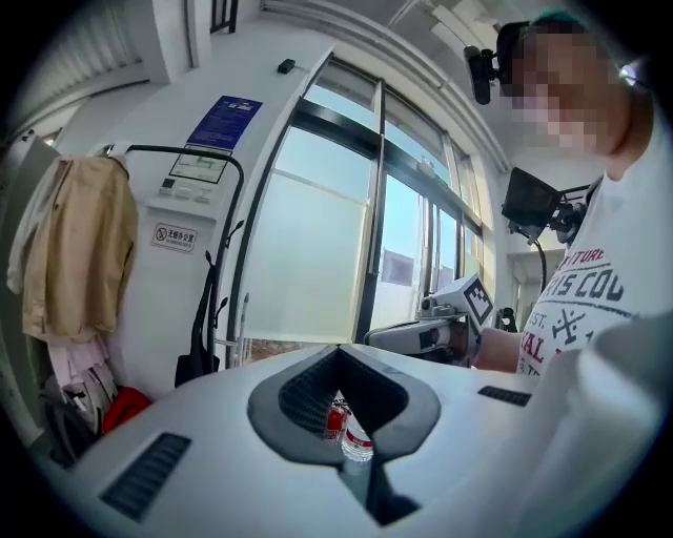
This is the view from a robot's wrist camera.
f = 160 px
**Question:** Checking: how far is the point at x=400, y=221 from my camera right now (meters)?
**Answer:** approx. 1.55 m

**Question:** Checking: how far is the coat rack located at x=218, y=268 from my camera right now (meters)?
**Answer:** approx. 0.48 m

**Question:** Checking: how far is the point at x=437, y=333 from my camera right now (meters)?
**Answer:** approx. 0.17 m

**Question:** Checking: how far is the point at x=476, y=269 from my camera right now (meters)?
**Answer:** approx. 2.28 m

